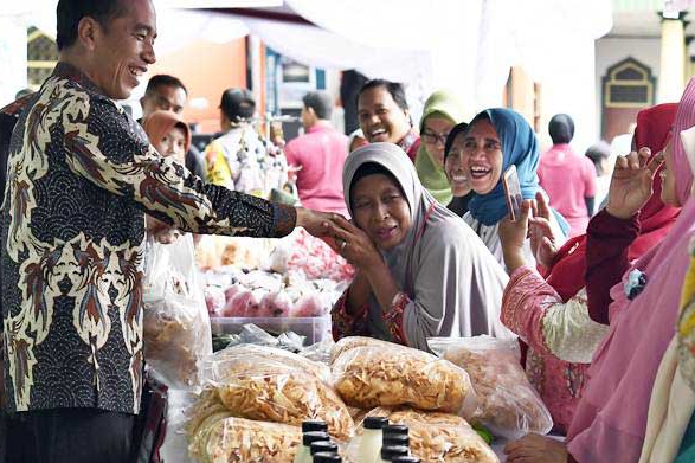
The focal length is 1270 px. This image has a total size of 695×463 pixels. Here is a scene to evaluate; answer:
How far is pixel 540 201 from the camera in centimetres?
352

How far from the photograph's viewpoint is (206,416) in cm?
278

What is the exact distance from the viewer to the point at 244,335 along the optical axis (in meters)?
3.89

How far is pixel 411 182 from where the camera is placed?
3588 millimetres

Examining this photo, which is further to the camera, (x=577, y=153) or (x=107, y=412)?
(x=577, y=153)

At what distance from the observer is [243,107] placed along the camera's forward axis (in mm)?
8544

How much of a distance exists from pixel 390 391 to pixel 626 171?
0.69 metres

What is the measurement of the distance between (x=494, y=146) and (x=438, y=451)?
2.13 m

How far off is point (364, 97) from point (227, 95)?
221 centimetres

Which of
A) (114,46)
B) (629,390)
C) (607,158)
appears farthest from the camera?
(607,158)

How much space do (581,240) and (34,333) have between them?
137 centimetres

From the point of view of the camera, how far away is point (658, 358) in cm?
233

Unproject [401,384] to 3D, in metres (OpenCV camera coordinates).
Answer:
(0.12, 0.33, 2.76)

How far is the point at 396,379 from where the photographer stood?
2772 millimetres

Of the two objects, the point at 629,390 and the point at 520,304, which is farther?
the point at 520,304

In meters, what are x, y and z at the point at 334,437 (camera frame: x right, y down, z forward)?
(-0.03, 0.43, 2.67)

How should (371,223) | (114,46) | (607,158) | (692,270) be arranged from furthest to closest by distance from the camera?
(607,158) → (371,223) → (114,46) → (692,270)

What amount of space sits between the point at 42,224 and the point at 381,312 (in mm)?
1253

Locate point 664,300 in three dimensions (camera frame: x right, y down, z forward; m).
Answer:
(0.58, 0.13, 2.32)

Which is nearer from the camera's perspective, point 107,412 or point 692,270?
point 692,270

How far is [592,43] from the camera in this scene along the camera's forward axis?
950 cm

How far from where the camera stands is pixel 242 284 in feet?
15.4

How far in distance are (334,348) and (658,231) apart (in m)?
0.84
